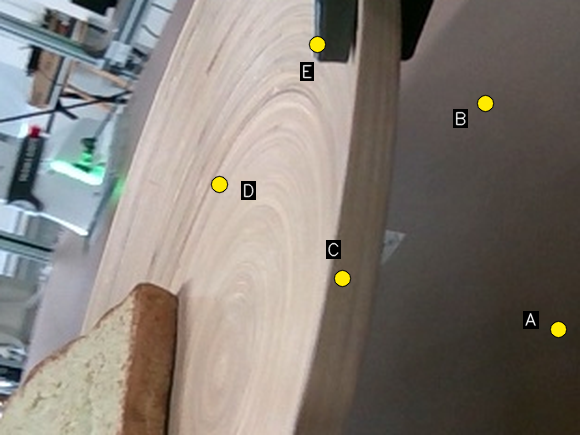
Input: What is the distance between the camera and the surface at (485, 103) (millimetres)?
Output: 286 millimetres.
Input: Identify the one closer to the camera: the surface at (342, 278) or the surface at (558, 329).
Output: The surface at (342, 278).
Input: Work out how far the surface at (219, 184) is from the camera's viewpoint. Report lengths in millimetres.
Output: 236 millimetres.
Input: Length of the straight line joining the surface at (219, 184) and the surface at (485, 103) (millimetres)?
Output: 116 millimetres.
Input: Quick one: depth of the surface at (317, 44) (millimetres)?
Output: 158 millimetres.
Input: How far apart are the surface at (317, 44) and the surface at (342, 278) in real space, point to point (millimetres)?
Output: 67 millimetres.
